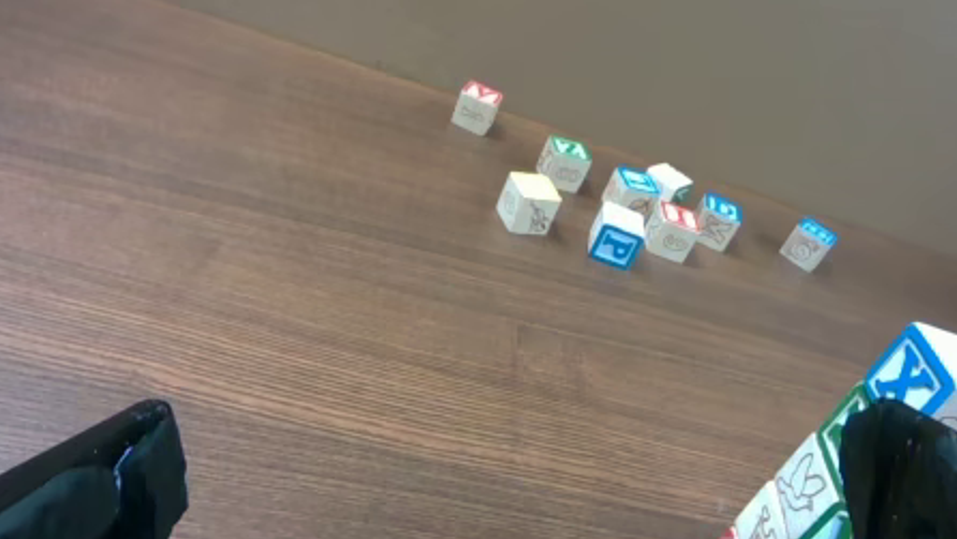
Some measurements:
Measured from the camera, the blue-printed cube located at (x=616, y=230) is 46.9cm away.
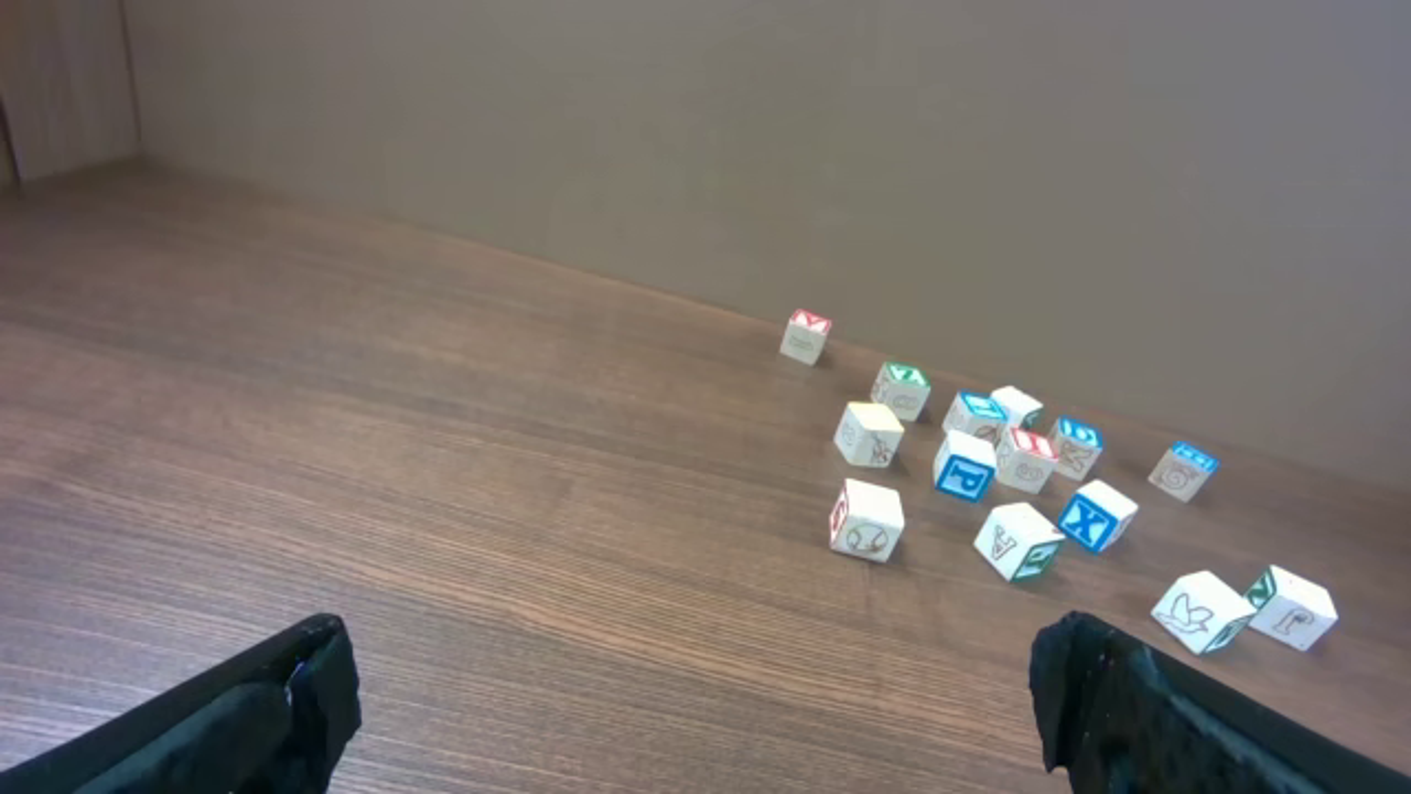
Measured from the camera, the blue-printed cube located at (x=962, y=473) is 45.2cm away.
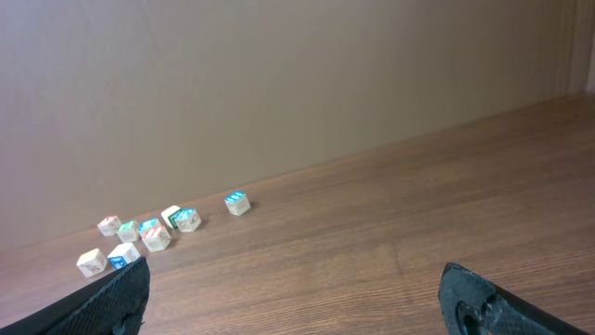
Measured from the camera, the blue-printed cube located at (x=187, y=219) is 53.2cm away.
